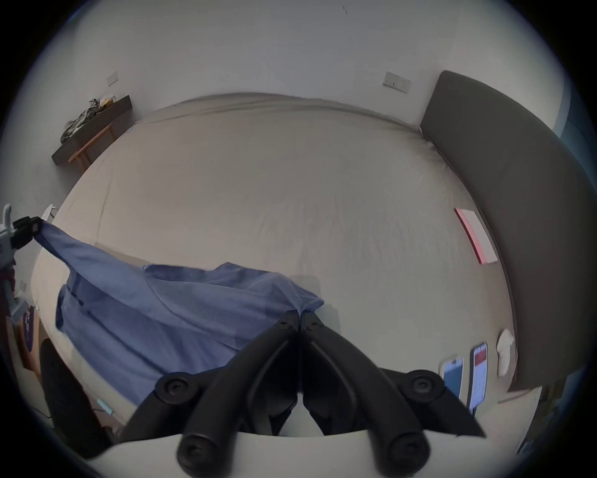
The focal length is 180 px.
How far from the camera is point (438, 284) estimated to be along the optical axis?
0.29 m

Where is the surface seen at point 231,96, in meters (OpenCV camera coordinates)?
(-0.411, -0.879, 0.809)

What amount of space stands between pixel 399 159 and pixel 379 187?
0.813ft

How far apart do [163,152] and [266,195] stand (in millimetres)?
484

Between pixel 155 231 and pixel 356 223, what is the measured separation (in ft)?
1.42

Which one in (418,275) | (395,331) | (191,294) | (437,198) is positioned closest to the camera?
(191,294)

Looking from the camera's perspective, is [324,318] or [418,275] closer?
[324,318]

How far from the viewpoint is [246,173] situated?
1.347ft

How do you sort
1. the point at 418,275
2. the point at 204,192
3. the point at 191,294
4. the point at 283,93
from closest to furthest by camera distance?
the point at 191,294
the point at 418,275
the point at 204,192
the point at 283,93

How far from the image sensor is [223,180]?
392mm

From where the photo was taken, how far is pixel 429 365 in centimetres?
20.7

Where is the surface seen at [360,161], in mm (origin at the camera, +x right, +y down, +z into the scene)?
(194, -242, 492)

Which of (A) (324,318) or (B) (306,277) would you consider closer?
(A) (324,318)

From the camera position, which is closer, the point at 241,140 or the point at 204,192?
the point at 204,192

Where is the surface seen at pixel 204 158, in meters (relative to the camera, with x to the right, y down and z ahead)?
(-0.278, -0.240, 0.441)

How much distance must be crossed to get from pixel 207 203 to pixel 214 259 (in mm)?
142

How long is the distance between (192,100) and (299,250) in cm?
133.9

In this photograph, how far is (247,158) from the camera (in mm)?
445

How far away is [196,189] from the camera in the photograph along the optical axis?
1.218 feet

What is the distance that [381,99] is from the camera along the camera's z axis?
80.4 centimetres

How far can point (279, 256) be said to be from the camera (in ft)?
0.99

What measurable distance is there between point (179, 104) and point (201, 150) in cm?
93.3

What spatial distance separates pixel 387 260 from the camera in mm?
316
